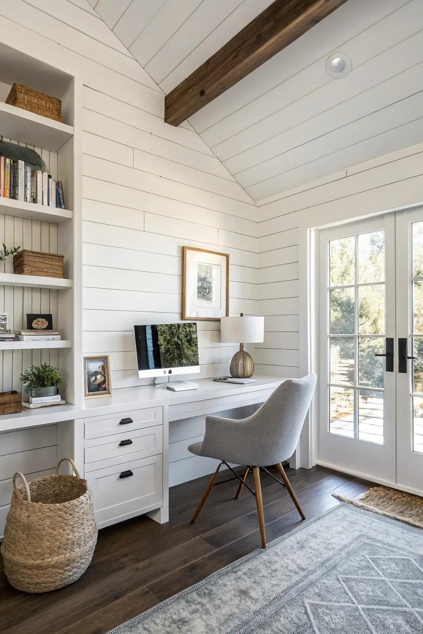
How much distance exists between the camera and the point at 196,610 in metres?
1.61

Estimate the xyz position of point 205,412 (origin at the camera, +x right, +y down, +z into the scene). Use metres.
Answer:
(-0.04, 0.62, 2.59)

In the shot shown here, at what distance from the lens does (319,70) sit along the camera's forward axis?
2486 millimetres

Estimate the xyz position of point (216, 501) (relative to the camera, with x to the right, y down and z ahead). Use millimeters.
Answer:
(31, 1222, 2645)

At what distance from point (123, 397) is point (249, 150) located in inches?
87.0

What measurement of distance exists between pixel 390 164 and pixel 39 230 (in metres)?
2.37

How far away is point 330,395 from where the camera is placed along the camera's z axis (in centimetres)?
329

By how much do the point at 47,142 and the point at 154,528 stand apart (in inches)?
91.1

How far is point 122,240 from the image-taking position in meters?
2.76

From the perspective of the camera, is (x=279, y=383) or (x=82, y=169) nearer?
(x=82, y=169)

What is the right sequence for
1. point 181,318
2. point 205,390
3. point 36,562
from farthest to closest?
point 181,318, point 205,390, point 36,562

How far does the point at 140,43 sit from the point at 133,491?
290cm

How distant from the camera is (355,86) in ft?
8.16

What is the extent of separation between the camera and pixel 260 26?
2.23 metres

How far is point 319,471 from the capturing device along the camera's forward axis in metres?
3.18

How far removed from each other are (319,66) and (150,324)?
196 cm

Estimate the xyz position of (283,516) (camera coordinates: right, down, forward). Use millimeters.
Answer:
(439, 1211, 2414)

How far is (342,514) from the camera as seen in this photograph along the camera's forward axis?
96.3 inches

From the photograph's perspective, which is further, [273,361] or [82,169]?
[273,361]

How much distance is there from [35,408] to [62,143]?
4.98 feet

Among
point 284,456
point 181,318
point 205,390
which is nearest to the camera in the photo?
point 284,456

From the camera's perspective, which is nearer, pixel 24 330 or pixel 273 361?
pixel 24 330

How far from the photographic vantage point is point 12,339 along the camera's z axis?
2.07 meters
